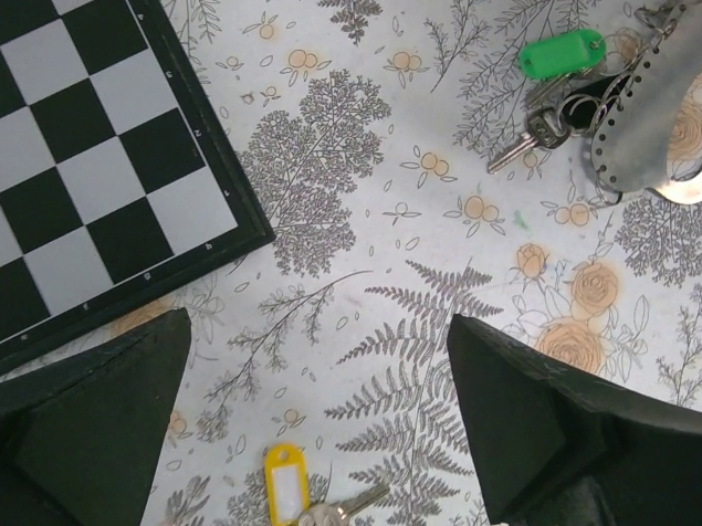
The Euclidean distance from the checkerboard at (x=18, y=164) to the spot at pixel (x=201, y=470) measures 0.19 meters.
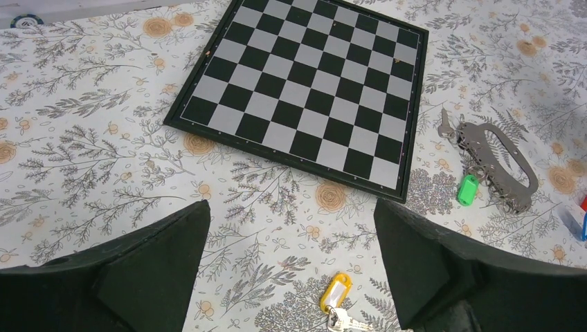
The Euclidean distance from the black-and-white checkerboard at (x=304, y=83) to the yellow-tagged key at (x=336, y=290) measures 0.27 meters.
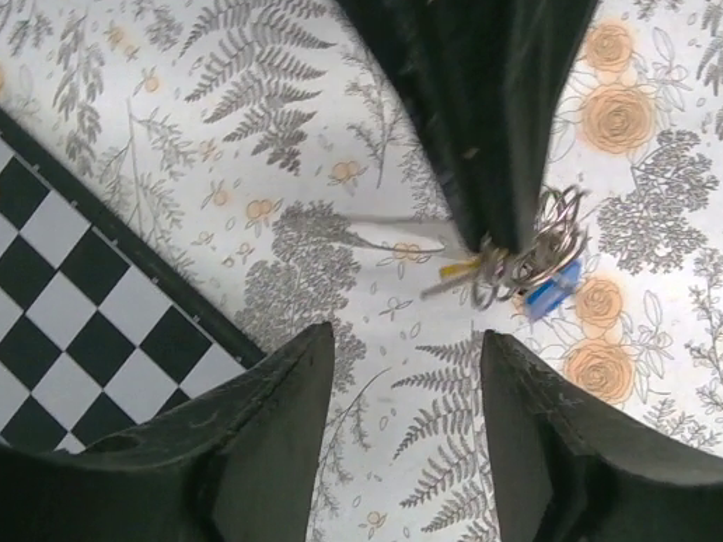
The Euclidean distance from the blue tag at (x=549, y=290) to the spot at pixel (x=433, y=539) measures 0.16 meters.
